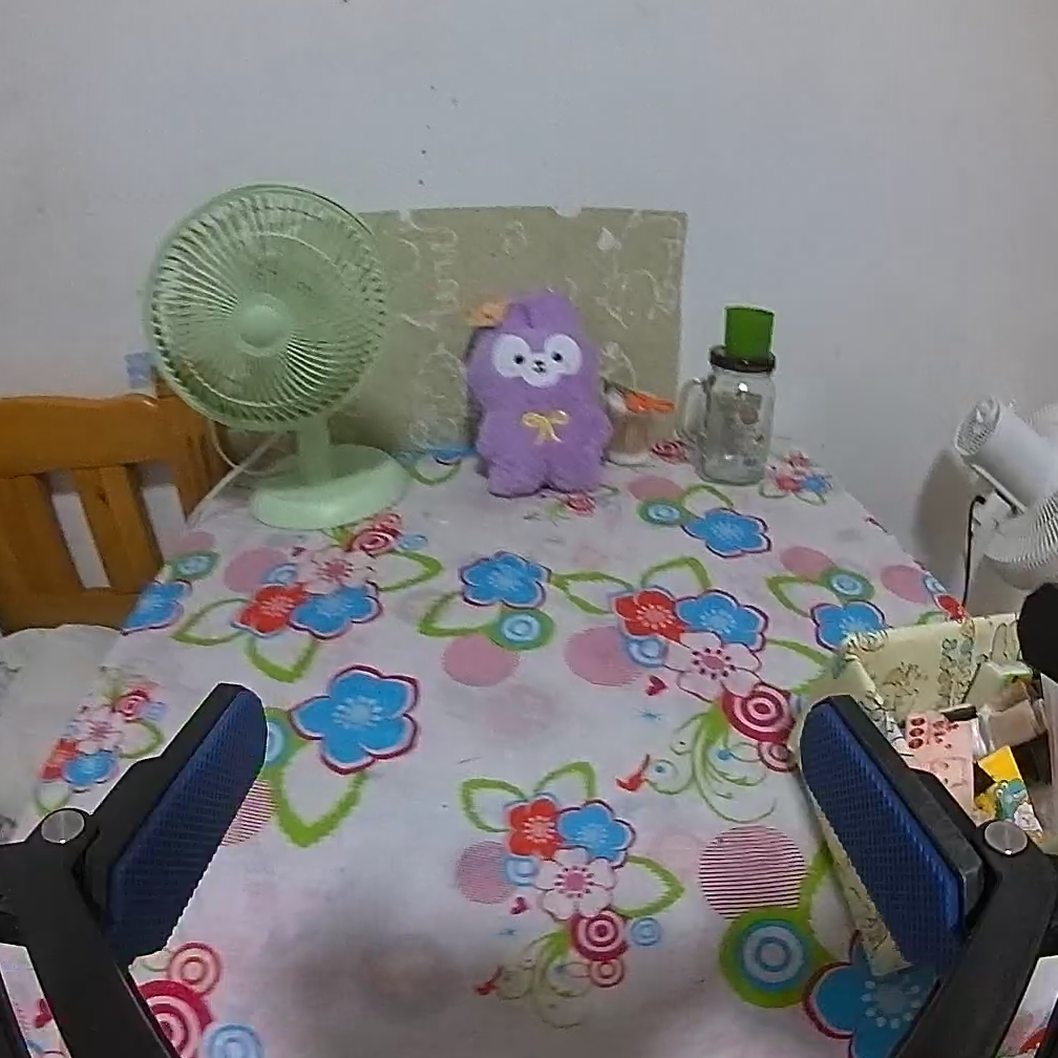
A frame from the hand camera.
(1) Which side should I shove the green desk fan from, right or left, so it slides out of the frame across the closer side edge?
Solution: right
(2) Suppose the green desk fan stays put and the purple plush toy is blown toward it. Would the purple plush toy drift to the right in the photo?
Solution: no
